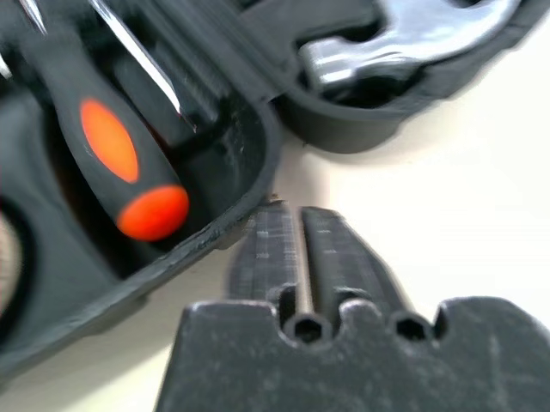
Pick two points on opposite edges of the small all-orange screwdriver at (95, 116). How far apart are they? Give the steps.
Real size ≈ 2.5 cm
Edges: (64, 136), (123, 99)
Size in the image = √((123 − 64)² + (136 − 99)²) = 70 px
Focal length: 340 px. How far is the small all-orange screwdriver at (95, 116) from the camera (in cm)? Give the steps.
Depth = focal length × real size ÷ size in the image = 340 × 2.5 ÷ 70 = 12.1 cm
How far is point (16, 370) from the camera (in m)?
0.094
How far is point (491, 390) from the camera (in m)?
0.044
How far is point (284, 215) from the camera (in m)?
0.098
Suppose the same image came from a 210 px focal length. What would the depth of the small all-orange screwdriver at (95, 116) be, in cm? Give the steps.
Depth = focal length × real size ÷ size in the image = 210 × 2.5 ÷ 70 = 7.5 cm
